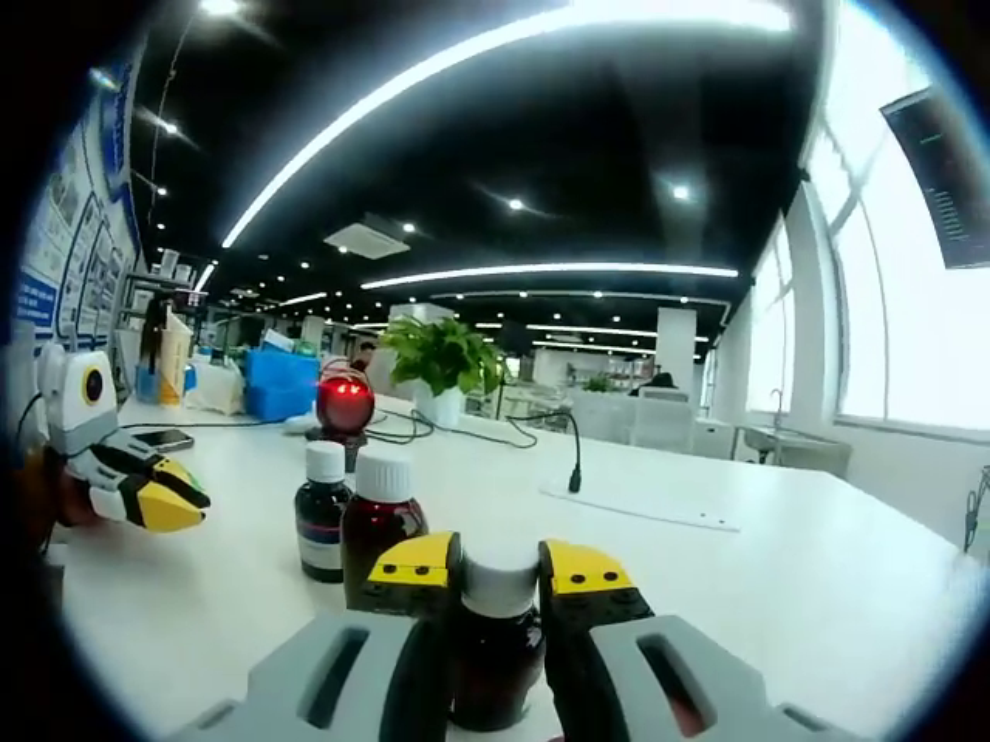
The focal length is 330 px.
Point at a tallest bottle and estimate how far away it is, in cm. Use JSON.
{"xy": [382, 517], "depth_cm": 13.7}
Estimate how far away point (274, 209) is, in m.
2.984
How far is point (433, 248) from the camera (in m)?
4.098
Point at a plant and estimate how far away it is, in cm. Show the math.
Position in the image: (441, 354)
Edge pixels: (397, 355), (496, 359)
Size in the image = sqrt((496 - 397)^2 + (359 - 355)^2) = 99 px
Actual size ≈ 27.5 cm
Depth = focal length * actual size / size in the image = 330 * 27.5 / 99 = 91.7 cm
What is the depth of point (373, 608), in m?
0.058
